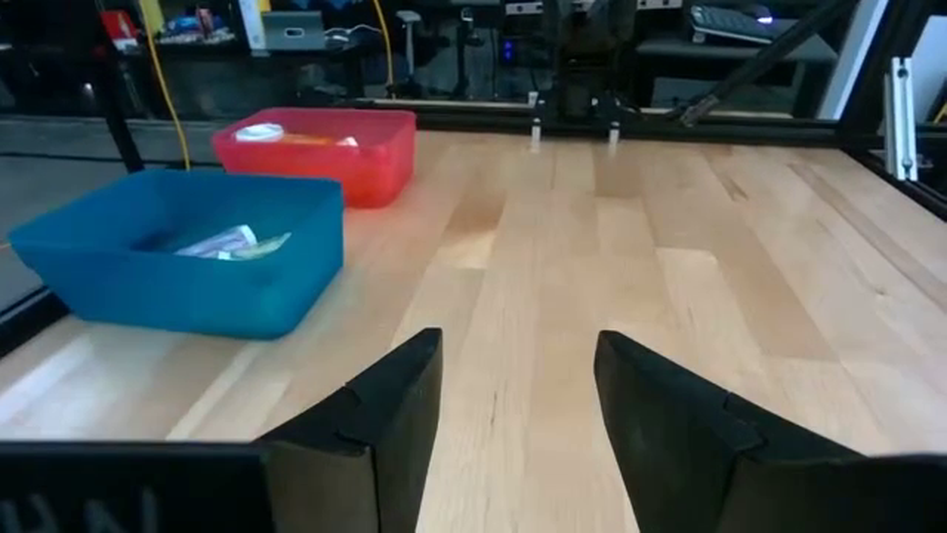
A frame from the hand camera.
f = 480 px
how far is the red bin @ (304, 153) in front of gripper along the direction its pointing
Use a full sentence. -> Looking down the gripper's axis, the fingertips are behind the red bin by 37.5 centimeters.
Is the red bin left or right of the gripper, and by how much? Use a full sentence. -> I need to move sideways to line up with the red bin, and the move is 17.9 centimeters left.
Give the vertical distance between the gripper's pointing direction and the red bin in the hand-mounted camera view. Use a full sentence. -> The up/down offset of the red bin from the tool axis, in the gripper's own frame, is 0.6 centimeters up.
